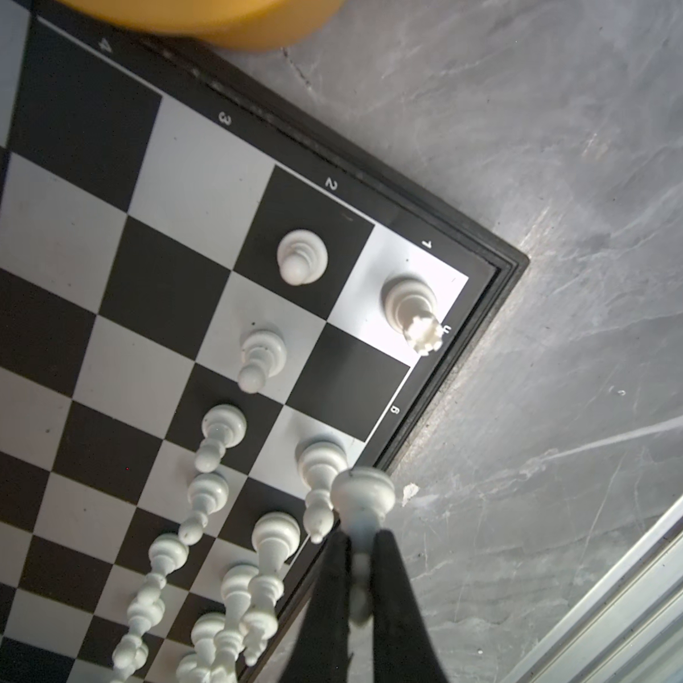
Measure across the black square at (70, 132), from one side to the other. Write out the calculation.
True span ≈ 3.5 cm
Edges: (50, 170), (108, 64)
Span in pixels = √((108 − 50)² + (170 − 64)²) = 121 px
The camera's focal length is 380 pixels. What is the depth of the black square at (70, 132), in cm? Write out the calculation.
Distance from the camera = focal length × true span / span in pixels = 380 × 3.5 / 121 = 11.0 cm
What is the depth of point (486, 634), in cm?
22.3
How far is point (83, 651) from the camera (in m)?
0.19
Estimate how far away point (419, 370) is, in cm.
14.2
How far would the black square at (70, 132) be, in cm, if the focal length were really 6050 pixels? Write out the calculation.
Distance from the camera = focal length × true span / span in pixels = 6050 × 3.5 / 121 = 175.0 cm
